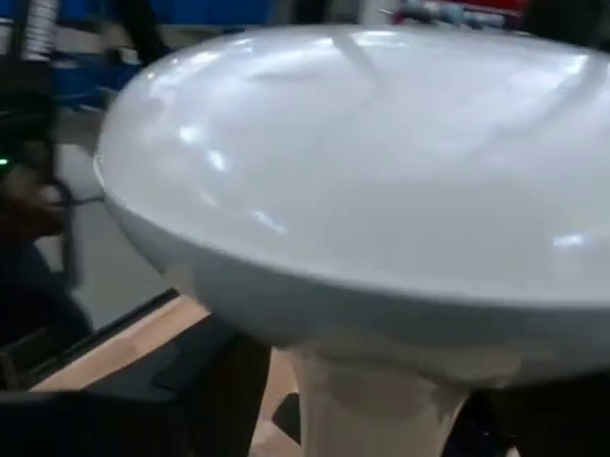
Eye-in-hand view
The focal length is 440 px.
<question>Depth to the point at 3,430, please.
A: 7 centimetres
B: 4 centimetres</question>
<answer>B</answer>
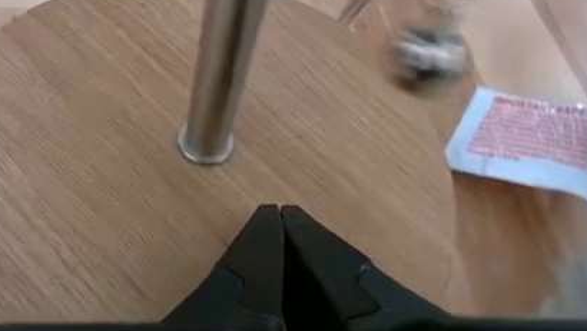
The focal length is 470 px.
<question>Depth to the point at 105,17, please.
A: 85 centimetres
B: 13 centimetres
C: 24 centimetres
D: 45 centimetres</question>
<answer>B</answer>
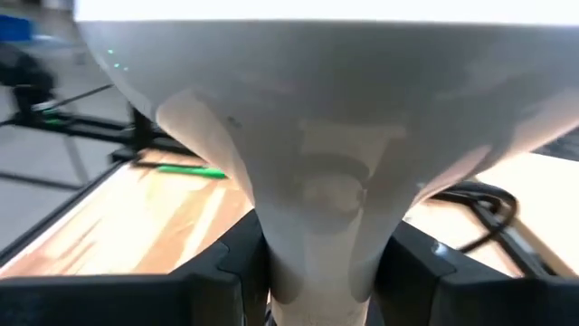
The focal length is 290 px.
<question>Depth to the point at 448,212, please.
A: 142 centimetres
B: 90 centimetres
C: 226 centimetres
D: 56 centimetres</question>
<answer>D</answer>
